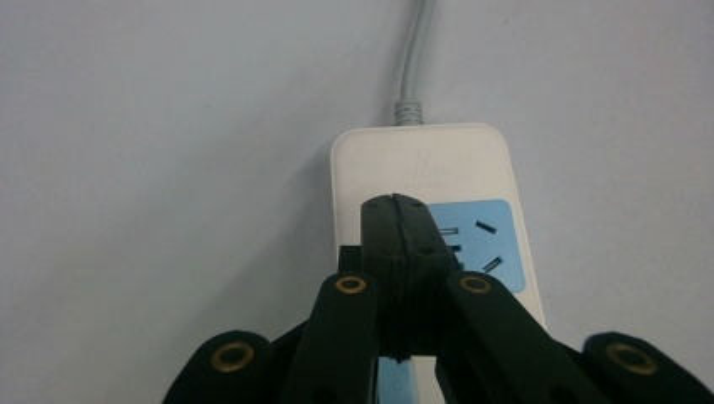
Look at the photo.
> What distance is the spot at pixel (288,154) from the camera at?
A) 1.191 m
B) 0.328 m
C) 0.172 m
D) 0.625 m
C
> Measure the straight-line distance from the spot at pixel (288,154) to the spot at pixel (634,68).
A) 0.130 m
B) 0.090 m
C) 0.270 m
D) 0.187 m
D
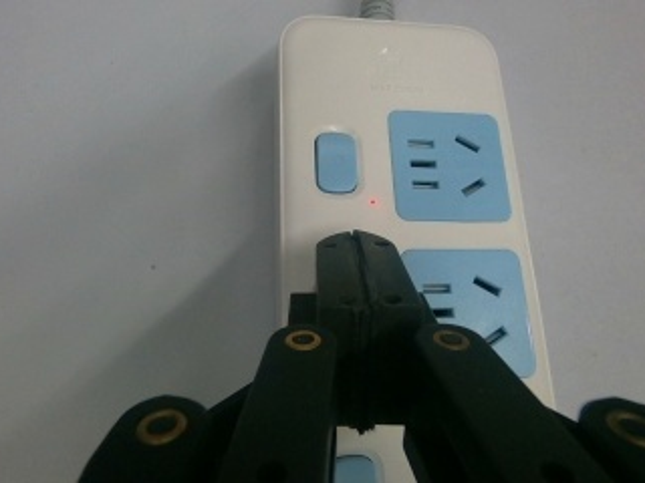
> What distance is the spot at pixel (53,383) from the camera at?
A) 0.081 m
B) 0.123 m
B
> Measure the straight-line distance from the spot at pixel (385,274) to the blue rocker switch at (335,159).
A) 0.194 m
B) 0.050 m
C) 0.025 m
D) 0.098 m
B
